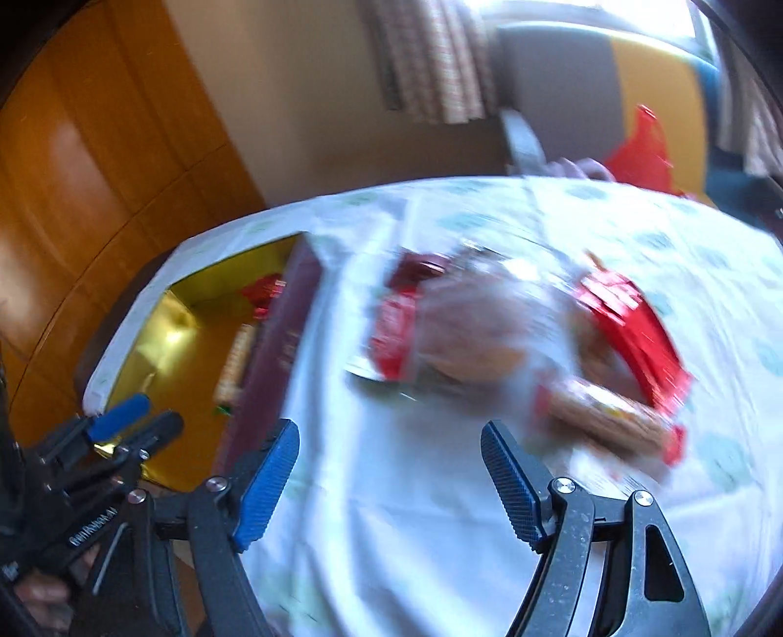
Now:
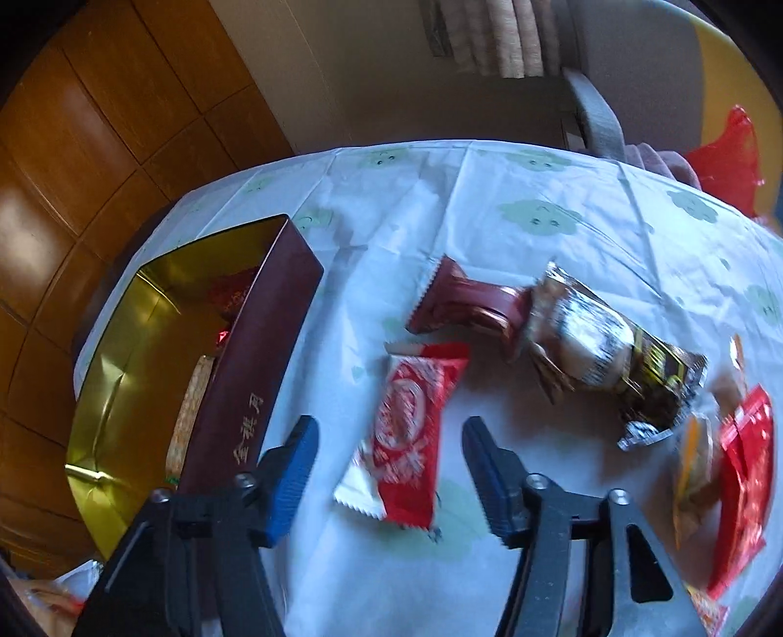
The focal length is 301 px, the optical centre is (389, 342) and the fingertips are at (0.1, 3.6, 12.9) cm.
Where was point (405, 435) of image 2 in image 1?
[393, 333]
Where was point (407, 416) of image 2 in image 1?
[393, 324]
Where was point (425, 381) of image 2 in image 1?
[400, 306]
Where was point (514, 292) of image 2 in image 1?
[448, 257]
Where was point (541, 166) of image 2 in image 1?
[466, 190]
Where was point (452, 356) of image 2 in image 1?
[415, 294]
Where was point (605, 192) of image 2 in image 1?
[511, 198]
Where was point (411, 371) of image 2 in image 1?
[393, 303]
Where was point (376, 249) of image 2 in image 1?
[360, 253]
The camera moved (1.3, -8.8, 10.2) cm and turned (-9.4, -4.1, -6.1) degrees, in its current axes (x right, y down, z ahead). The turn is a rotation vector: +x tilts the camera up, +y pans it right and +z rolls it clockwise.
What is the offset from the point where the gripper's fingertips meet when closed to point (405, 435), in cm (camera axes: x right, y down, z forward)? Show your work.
Same point in image 1: (393, 333)
Lens distortion: small
Without the rotation = (393, 333) rotated by (9.4, 4.1, 6.1) degrees = (419, 284)
Shift in y = 284 - 435 = -151 px
Pixels from centre = 284 - 342 = -58 px
Depth = (focal length × move down - pixels from centre × move ahead) / shift = (301 × (-8.8) - (-58) × 10.2) / (-151) = (-2648.8 - (-591.6)) / (-151) = -2057.2 / (-151) = 13.6 cm
Right of the camera ≈ 0.8 cm
Down from the camera ≈ 4.4 cm
Offset = (right, down, depth) - fingertips = (0.8, 4.4, 13.6) - (0.1, 3.6, 12.9) = (0.7, 0.8, 0.7) cm
Is that point where the fingertips would close? yes
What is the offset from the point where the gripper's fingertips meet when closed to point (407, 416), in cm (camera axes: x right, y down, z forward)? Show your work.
Same point in image 1: (393, 324)
Lens distortion: small
Without the rotation = (393, 324) rotated by (9.4, 4.1, 6.1) degrees = (420, 275)
Shift in y = 275 - 416 = -141 px
Pixels from centre = 275 - 342 = -67 px
Depth = (focal length × move down - pixels from centre × move ahead) / shift = (301 × (-8.8) - (-67) × 10.2) / (-141) = (-2648.8 - (-683.4)) / (-141) = -1965.4 / (-141) = 13.9 cm
Right of the camera = (x - centre x) × depth / focal length = (407 - 389) × 13.9 / 301 = 0.8 cm
Down from the camera = (y - centre y) × depth / focal length = (416 - 342) × 13.9 / 301 = 3.4 cm
Offset = (right, down, depth) - fingertips = (0.8, 3.4, 13.9) - (0.1, 3.6, 12.9) = (0.7, -0.2, 1.0) cm
Is that point where the fingertips would close? maybe
